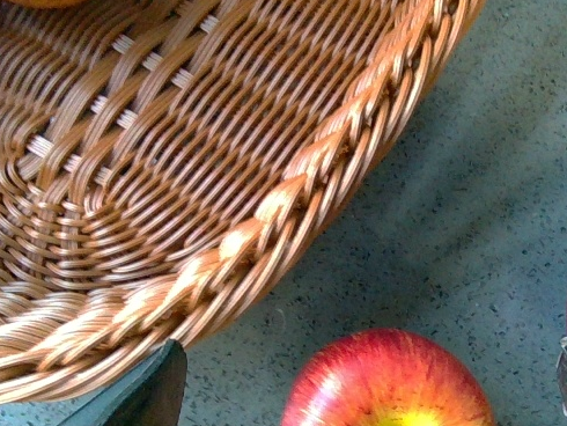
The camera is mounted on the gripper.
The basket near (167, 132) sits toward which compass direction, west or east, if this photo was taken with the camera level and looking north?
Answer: west
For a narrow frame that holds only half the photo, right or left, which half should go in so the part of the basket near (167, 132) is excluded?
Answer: right
